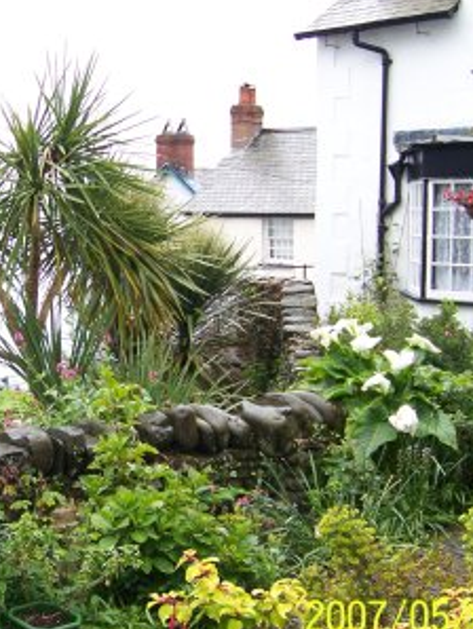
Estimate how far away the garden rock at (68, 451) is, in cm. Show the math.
Edges: (69, 426), (69, 476)
Physical span ≈ 27.0 cm
Span in pixels = 476 - 426 = 50 px
Focal length ≈ 1120 px
Distance = focal length * physical span / span in pixels = 1120 * 27.0 / 50 = 604.8 cm
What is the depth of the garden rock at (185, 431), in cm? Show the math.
Edges: (179, 405), (189, 451)
Physical span ≈ 28.3 cm
Span in pixels = sqrt((189 - 179)^2 + (451 - 405)^2) = 47 px
Distance = focal length * physical span / span in pixels = 1120 * 28.3 / 47 = 674.4 cm
